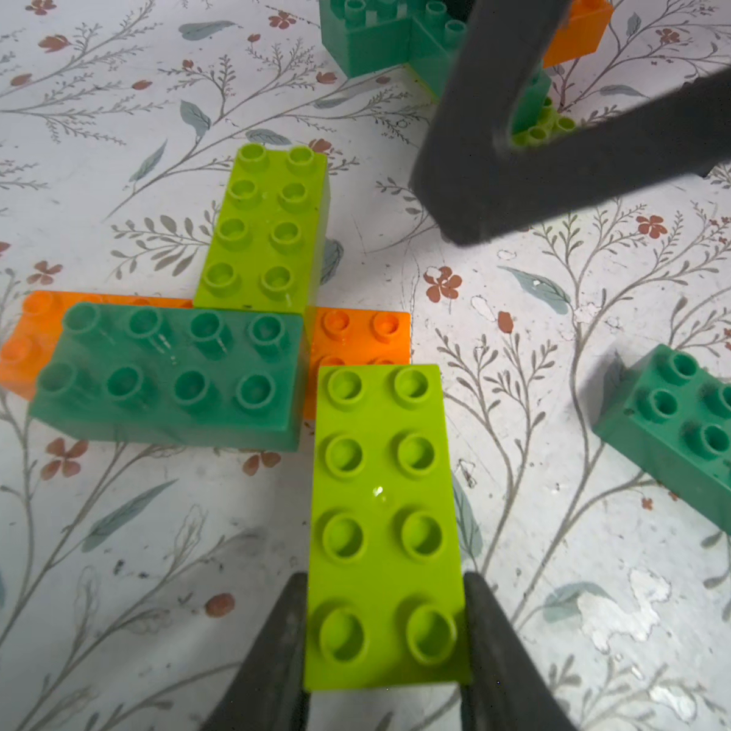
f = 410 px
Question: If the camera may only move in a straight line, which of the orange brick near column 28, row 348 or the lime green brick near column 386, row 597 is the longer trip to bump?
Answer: The orange brick.

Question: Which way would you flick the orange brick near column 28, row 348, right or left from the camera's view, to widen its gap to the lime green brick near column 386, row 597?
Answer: Left.

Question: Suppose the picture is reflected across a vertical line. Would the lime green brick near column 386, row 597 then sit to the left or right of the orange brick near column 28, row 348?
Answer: Left.

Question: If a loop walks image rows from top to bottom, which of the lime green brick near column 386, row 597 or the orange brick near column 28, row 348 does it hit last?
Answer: The lime green brick.

